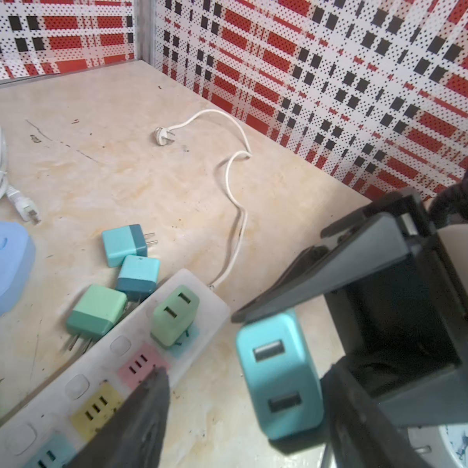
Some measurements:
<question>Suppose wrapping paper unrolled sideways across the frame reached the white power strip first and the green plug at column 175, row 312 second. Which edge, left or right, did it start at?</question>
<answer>Left</answer>
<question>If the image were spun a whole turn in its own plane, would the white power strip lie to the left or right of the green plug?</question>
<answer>Left</answer>
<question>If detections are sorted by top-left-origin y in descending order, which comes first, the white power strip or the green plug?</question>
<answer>The white power strip</answer>
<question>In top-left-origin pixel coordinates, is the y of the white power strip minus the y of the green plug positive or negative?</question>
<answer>Positive</answer>
